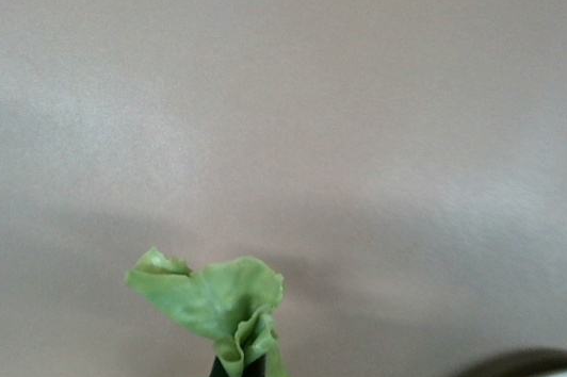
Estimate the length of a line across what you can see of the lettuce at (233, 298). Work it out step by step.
True size ≈ 3.5 cm
Edge pixels: (200, 335), (265, 264)
Size in the image = √((265 - 200)² + (335 - 264)²) = 96 px
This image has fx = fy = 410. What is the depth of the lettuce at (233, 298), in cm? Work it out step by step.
Distance = focal length · true size / size in the image = 410 · 3.5 / 96 = 14.9 cm
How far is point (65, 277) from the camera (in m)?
0.249
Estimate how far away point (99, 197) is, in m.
0.245
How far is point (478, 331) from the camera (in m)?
0.257
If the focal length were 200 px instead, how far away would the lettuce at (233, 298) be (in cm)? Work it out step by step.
Distance = focal length · true size / size in the image = 200 · 3.5 / 96 = 7.3 cm
